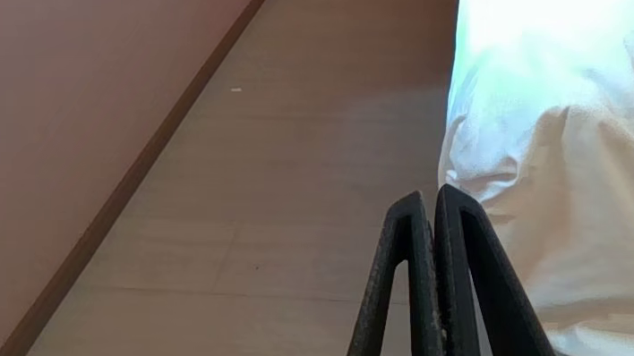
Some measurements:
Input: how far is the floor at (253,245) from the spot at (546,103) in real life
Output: ~78.2 centimetres
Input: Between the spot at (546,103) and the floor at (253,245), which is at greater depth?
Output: The floor at (253,245)
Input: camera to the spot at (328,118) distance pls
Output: ~146.0 centimetres
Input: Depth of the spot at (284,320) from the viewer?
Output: ~95.7 centimetres
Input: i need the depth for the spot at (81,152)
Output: ~114.4 centimetres
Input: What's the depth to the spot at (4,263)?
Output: ~94.7 centimetres
